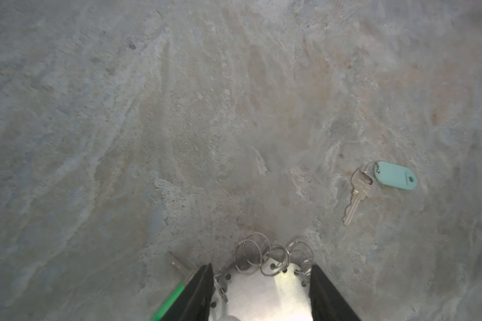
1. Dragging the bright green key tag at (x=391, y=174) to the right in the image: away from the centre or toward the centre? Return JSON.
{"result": "away from the centre"}
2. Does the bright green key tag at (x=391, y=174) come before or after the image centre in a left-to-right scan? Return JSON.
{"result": "after"}
